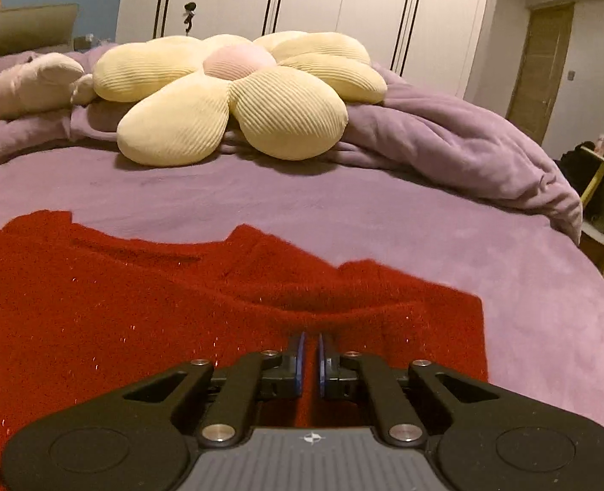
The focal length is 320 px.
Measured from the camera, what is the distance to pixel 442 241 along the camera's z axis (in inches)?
11.94

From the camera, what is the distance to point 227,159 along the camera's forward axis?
42.6 centimetres

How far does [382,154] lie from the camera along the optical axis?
46.0cm

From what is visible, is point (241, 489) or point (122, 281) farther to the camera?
point (122, 281)

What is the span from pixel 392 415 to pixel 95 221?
0.307m

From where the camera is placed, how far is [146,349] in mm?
128

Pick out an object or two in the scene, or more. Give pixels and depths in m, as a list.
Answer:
- bed (393, 206): 0.362 m
- red sweater (137, 309): 0.145 m

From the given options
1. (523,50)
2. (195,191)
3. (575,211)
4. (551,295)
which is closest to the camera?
(551,295)

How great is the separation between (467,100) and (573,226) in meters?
1.591

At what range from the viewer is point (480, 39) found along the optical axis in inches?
54.35

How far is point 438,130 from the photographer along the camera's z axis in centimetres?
44.7

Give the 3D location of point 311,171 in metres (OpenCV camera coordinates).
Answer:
(0.012, -0.099, 0.419)

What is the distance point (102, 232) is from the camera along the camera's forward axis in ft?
0.754

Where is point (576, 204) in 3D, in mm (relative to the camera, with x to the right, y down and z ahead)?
(484, -84, 404)

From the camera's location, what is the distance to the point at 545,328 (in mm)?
201

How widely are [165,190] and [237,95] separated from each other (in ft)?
0.657

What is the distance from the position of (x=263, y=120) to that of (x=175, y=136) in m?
0.120

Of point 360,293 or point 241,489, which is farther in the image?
point 360,293
